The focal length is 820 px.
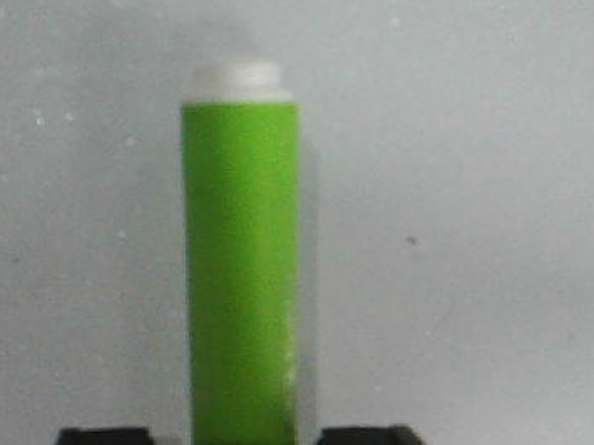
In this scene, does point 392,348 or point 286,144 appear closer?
point 286,144

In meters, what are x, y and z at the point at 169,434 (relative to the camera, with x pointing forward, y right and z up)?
(0.122, -0.019, -0.032)

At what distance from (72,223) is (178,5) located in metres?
0.03

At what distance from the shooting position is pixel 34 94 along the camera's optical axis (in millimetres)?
113

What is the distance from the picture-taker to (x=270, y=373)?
4.21 inches

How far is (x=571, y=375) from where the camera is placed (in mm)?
130

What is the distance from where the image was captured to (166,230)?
0.12 m

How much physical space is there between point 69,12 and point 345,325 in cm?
6.0

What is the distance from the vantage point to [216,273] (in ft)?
0.34

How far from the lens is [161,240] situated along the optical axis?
0.389 feet

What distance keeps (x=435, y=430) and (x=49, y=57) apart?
0.08m

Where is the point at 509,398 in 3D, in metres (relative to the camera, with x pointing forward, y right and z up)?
(0.130, 0.032, -0.027)

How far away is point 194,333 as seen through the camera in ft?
0.35

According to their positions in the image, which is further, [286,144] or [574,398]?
[574,398]

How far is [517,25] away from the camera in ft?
0.40

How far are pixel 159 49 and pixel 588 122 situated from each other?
0.206ft

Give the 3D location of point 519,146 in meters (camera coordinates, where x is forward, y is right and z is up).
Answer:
(0.125, 0.032, 0.011)

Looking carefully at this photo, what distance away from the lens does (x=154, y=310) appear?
119 millimetres

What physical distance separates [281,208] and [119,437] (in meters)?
0.04
